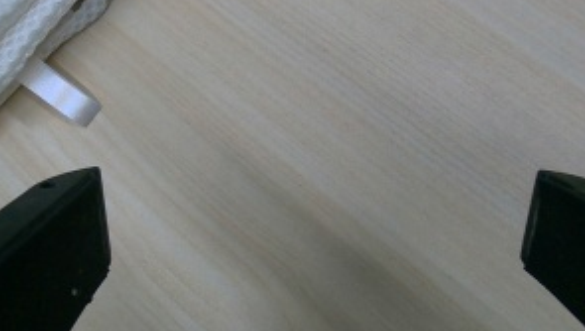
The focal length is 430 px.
### Estimate the camera's range to the spot at [193, 143]. I need it in centimeters.
approximately 15.4 centimeters

### If I'm looking through this camera, how far away is the spot at [328, 94], in centimeters?
approximately 15.2 centimeters

### Give me the direct distance from the spot at [193, 143] to the spot at [203, 195]. I need it in centimeters.
approximately 1.9 centimeters

### Please tell me the depth of the spot at [524, 183] as seen from the camera. I need it in centimeters.
approximately 14.3 centimeters

### Where along the depth axis is the spot at [528, 84], counting from the camera, in centimeters?
approximately 14.6 centimeters

### If you measured straight from the spot at [377, 326] to the spot at [82, 155] with a ruler, what would you get, in centimeters?
approximately 12.1 centimeters

### Let me know whether the spot at [377, 326] is farther from the camera than 8 centimeters. Return a boolean.
true

